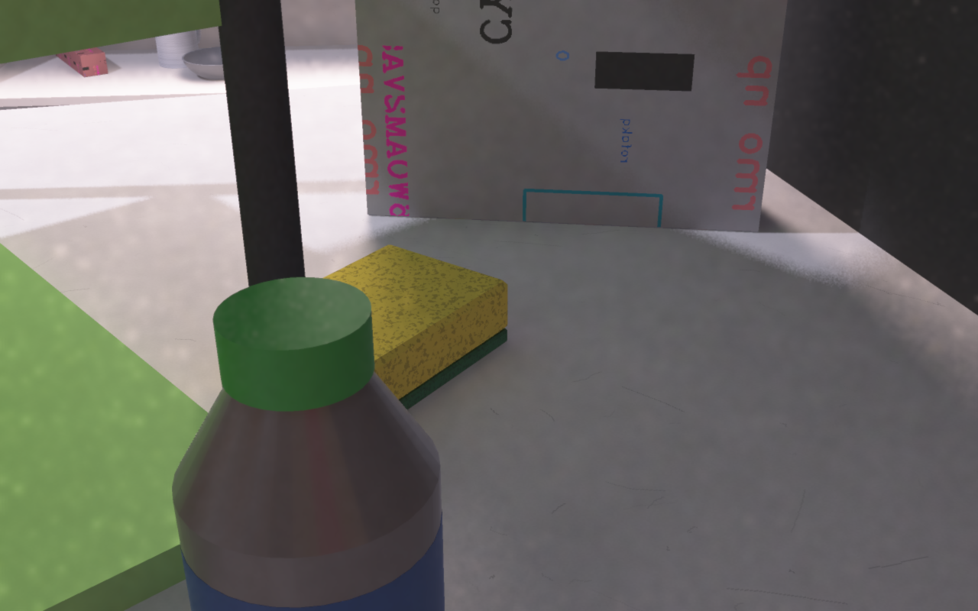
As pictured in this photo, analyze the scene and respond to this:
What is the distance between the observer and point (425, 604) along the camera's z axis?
22.1 cm

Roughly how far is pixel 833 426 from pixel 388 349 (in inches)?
6.43

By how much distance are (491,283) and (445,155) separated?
5.32 inches

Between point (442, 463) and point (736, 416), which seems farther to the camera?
point (736, 416)

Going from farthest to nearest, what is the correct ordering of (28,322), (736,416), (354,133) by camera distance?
(354,133), (28,322), (736,416)

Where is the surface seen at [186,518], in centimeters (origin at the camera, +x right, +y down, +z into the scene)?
(-5.8, 4.1, 20.5)

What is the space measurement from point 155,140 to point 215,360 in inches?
11.45

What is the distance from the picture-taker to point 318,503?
0.198 m

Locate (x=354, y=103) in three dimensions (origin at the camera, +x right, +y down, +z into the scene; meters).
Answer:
(-0.094, -0.141, 0.740)

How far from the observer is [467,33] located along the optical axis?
0.510m

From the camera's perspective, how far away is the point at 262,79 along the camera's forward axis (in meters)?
0.265

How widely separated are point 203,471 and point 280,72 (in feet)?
0.363

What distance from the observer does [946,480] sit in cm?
35.6

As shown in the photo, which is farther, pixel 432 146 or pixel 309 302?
pixel 432 146

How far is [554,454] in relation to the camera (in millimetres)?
370

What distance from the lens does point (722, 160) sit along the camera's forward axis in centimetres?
52.5

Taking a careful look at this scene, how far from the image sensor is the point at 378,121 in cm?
53.5
